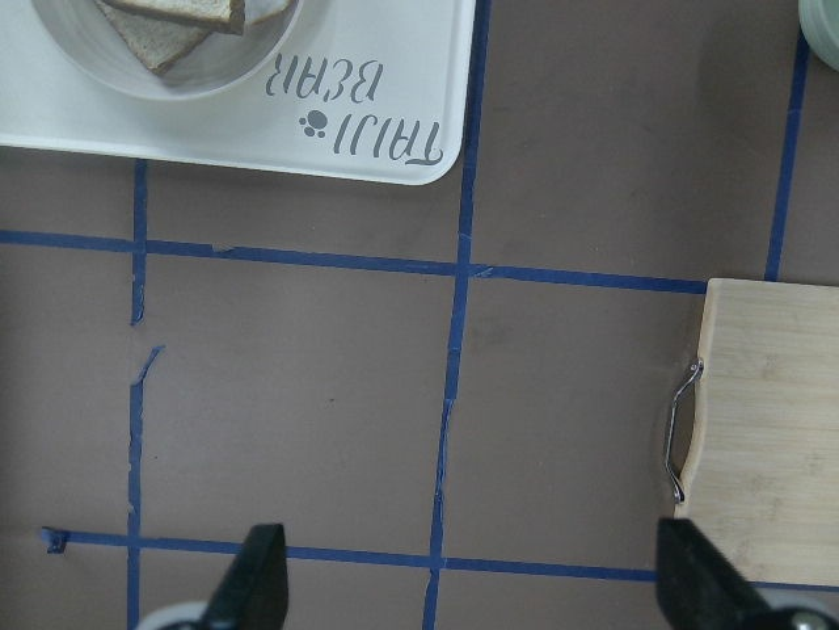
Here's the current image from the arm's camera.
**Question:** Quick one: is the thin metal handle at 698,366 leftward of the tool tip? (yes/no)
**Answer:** No.

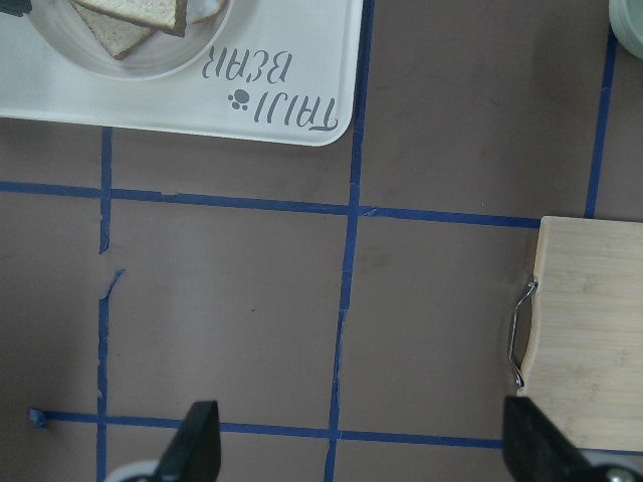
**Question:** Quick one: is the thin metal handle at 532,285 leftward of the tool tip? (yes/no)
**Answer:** No.

